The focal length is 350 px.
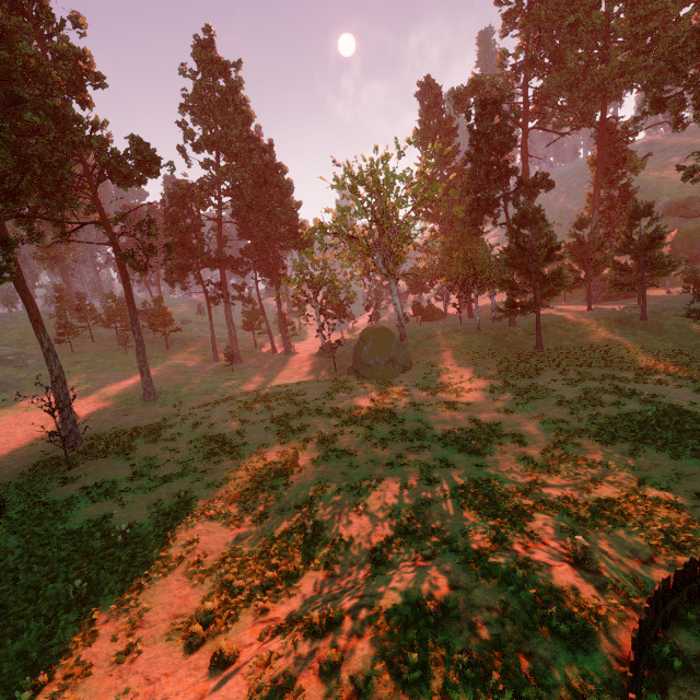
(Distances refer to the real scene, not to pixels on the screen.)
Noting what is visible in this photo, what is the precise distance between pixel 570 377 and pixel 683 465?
13.5 meters

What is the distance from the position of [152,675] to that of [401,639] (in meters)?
6.64

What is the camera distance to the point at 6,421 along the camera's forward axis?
3312 centimetres

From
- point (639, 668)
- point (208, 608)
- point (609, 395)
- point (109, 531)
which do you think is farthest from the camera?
point (609, 395)

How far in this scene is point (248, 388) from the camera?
132ft

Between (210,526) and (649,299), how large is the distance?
54.2m

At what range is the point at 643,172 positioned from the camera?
78750mm

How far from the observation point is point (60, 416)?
26.6 meters

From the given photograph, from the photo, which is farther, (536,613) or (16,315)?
(16,315)

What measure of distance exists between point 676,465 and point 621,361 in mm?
17210

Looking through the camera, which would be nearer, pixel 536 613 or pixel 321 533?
pixel 536 613

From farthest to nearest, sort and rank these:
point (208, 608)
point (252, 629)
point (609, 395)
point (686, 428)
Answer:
point (609, 395) → point (686, 428) → point (208, 608) → point (252, 629)

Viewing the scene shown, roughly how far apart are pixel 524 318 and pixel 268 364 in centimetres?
3485

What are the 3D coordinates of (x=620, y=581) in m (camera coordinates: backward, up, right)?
(-9.70, -6.41, 7.50)

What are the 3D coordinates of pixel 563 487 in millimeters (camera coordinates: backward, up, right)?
(-15125, -5932, 9240)

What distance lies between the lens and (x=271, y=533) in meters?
14.3

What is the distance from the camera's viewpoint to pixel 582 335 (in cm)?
3584

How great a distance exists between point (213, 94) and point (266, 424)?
4686 cm

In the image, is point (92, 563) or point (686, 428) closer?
point (92, 563)

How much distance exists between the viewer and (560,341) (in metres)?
35.8

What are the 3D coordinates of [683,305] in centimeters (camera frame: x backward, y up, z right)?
(-3644, 461, 3467)

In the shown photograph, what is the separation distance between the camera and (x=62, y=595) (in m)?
12.3

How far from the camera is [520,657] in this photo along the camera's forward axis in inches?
298
